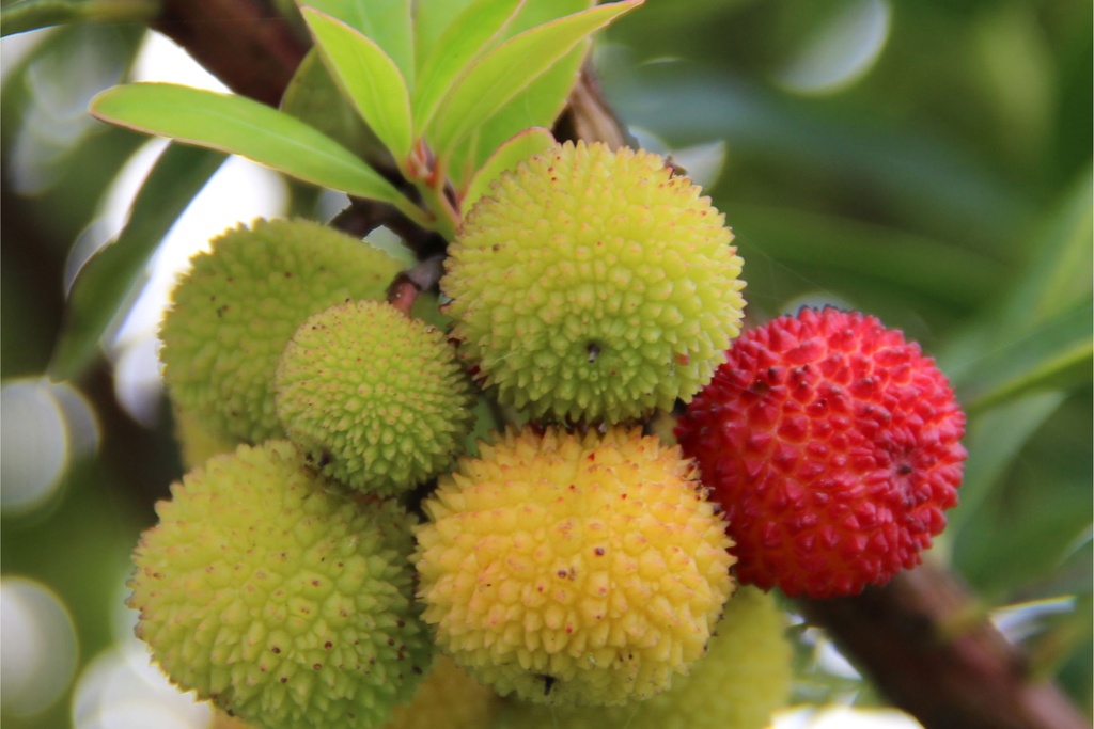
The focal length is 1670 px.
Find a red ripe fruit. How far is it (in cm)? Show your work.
Position in the image: (827, 450)
Edges: (803, 311), (852, 592)
Size in the image = √((852 - 803)² + (592 - 311)²) = 285 px
True size ≈ 2.0 cm
Depth = focal length × true size / size in the image = 1670 × 2.0 / 285 = 11.7 cm
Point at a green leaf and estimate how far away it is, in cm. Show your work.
Position in the image: (245, 136)
Edges: (107, 90), (419, 211)
Size in the image = √((419 - 107)² + (211 - 90)²) = 335 px
True size ≈ 2.2 cm
Depth = focal length × true size / size in the image = 1670 × 2.2 / 335 = 11.0 cm
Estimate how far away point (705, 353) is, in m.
0.11
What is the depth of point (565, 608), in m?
0.11
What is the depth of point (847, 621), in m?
0.13
